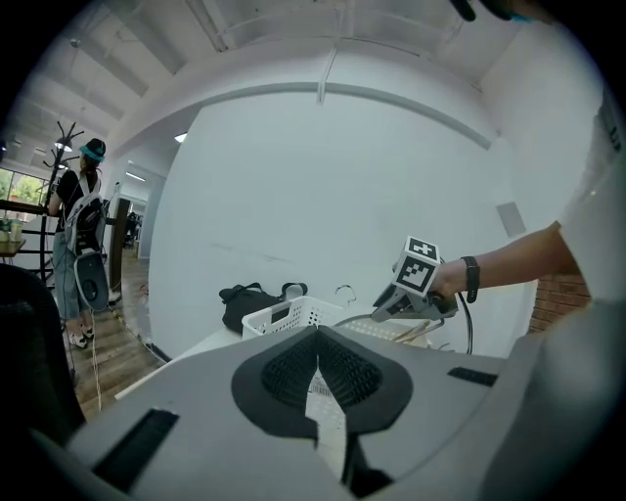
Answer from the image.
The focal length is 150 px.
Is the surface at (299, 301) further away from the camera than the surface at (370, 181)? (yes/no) No.
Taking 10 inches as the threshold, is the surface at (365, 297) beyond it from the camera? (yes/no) Yes.
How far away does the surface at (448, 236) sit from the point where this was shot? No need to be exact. 23 inches.
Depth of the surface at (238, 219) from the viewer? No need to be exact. 26 inches.
